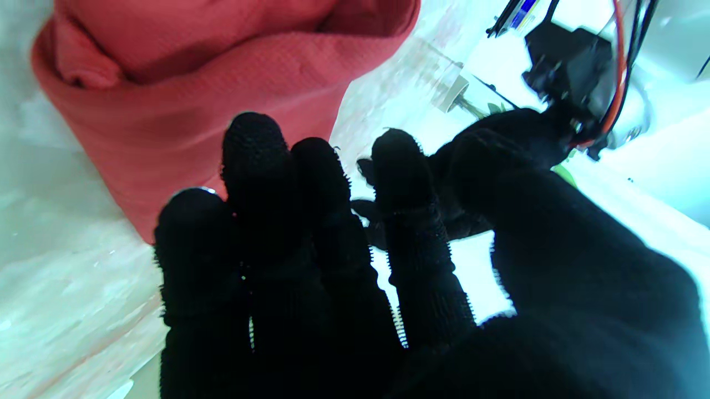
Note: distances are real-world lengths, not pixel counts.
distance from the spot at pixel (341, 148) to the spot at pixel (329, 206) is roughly 383 mm
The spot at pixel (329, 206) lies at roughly 102 mm from the camera.
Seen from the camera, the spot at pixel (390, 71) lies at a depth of 426 mm.
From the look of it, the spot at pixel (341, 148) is 476 mm from the camera.
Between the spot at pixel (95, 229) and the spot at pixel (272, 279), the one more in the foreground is the spot at pixel (272, 279).
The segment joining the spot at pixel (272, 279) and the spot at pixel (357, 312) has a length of 29 mm.
